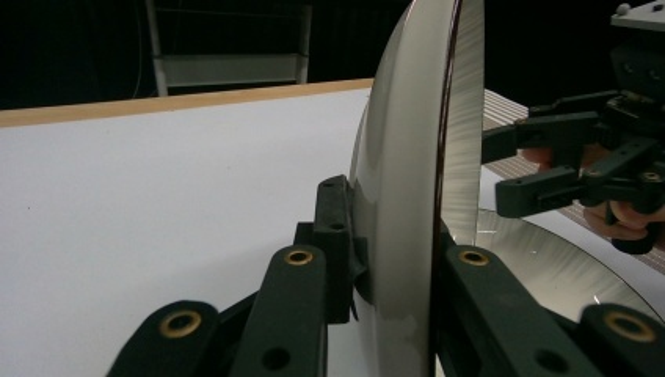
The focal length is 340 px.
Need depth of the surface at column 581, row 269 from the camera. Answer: about 253 millimetres
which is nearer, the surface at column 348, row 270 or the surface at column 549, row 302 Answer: the surface at column 348, row 270
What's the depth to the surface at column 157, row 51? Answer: about 1494 millimetres
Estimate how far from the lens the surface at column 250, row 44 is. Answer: about 1738 millimetres
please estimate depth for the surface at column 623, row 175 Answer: about 190 millimetres
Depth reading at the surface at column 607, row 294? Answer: about 242 millimetres
